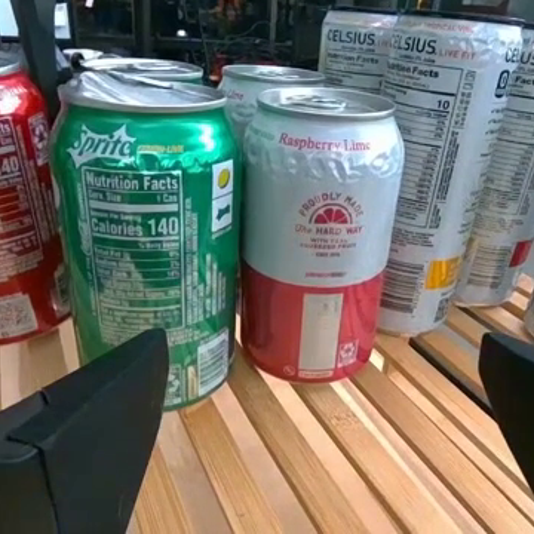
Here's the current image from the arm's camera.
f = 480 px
How much should the claw move across and up or down to aim at the green aluminium soda can at (144, 153), in inches? Use signs: + is left and up. -> [2, 1]
By how much should the gripper move forward to bring its tips level with the green aluminium soda can at (144, 153), in inches? -> 2
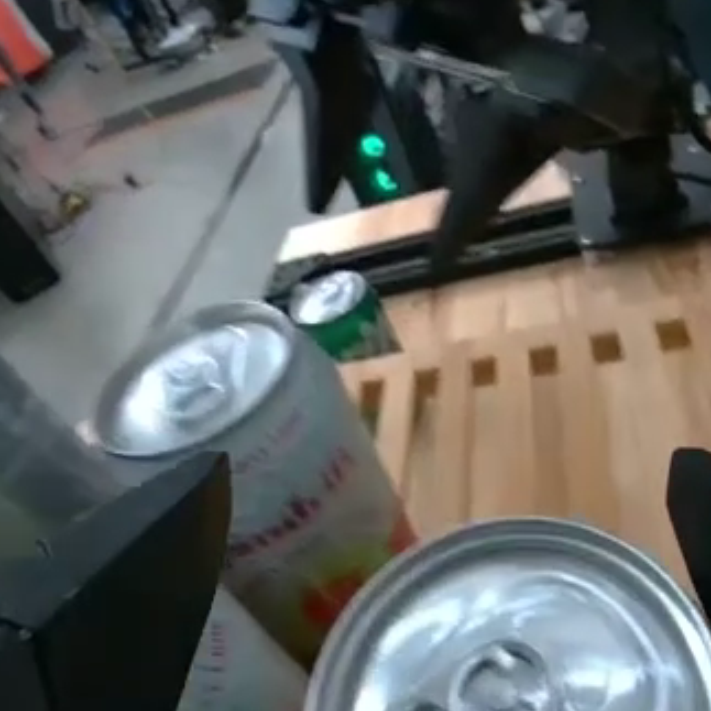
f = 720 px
By how much should the gripper move forward to bring its tips level with the green can, in inches? -> 15
